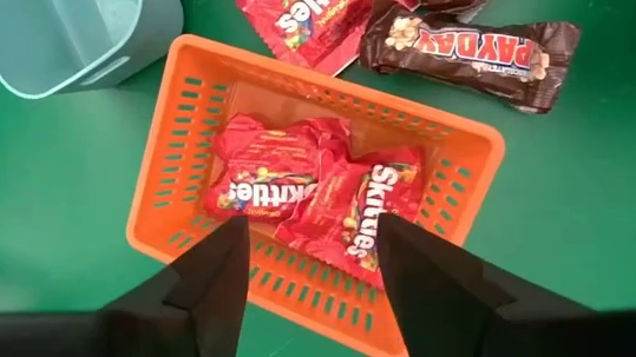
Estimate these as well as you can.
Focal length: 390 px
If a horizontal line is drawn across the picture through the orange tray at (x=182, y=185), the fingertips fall below it.
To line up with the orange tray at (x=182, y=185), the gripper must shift left.
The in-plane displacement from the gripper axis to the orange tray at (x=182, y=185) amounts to 6.4 centimeters to the left and 2.9 centimeters down.
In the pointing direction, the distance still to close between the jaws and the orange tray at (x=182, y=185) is 11.1 centimeters.
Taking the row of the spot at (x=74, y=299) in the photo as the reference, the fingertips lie above it.
